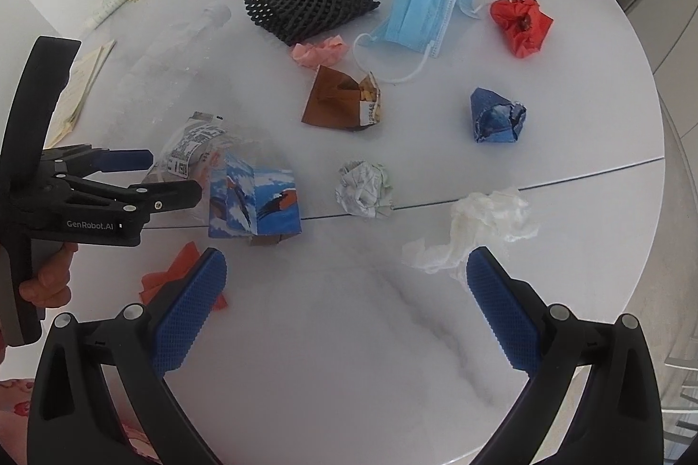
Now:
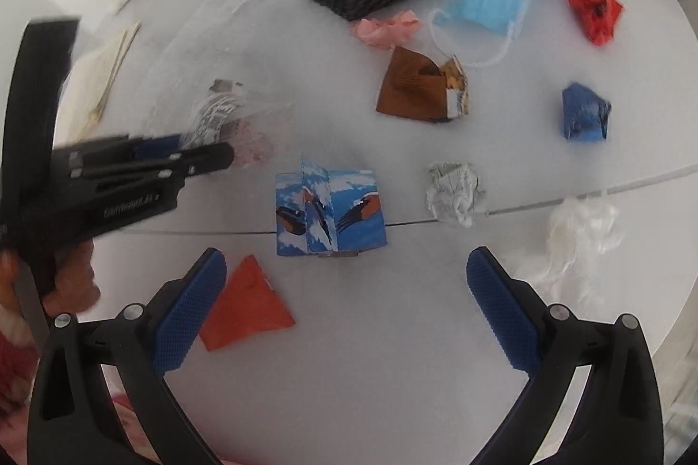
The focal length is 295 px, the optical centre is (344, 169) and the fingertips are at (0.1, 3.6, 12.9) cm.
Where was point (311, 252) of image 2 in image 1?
[233, 232]
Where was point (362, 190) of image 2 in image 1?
[281, 185]
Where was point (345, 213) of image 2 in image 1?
[265, 204]
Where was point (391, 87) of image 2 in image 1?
[316, 101]
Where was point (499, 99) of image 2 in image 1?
[413, 109]
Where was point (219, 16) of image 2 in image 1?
[181, 39]
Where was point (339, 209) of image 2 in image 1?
[261, 200]
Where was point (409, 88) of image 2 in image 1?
[329, 101]
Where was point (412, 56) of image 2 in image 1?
[334, 74]
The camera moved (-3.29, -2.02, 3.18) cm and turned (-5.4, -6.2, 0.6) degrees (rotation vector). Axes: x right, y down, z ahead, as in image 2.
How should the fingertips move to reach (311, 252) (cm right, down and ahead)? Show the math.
Match in image 1: (233, 232)
Lens distortion: small
Corrected for the turn = (233, 232) rotated by (5.4, 6.2, -0.6) degrees = (270, 203)
Disparity in y = 203 - 252 = -49 px
Pixels from centre = 203 - 169 = 34 px
Depth = (focal length * move down - pixels from centre * move ahead) / disparity = (295 * (-2.02) - 34 * 3.18) / (-49) = (-595.9 - 108.12) / (-49) = -704.02 / (-49) = 14.4 cm
Right of the camera ~ -1.7 cm
Down from the camera ~ 4.2 cm
From the fingertips = (right, down, depth) - fingertips = (-1.7, 4.2, 14.4) - (0.1, 3.6, 12.9) = (-1.8, 0.6, 1.5) cm
Is that point where the fingertips would close? maybe
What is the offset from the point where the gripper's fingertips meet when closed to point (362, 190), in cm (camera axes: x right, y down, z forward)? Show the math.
Match in image 1: (281, 185)
Lens distortion: small
Corrected for the turn = (281, 185) rotated by (5.4, 6.2, -0.6) degrees = (314, 158)
Disparity in x = 314 - 362 = -48 px
Pixels from centre = 314 - 344 = -30 px
Depth = (focal length * move right - pixels from centre * move ahead) / disparity = (295 * (-3.29) - (-30) * 3.18) / (-48) = (-970.55 - (-95.4)) / (-48) = -875.15 / (-48) = 18.2 cm
Right of the camera = (x - centre x) * depth / focal length = (362 - 344) * 18.2 / 295 = 1.1 cm
Down from the camera = (y - centre y) * depth / focal length = (190 - 169) * 18.2 / 295 = 1.3 cm
From the fingertips = (right, down, depth) - fingertips = (1.1, 1.3, 18.2) - (0.1, 3.6, 12.9) = (1.0, -2.3, 5.3) cm
Is that point where the fingertips would close? no
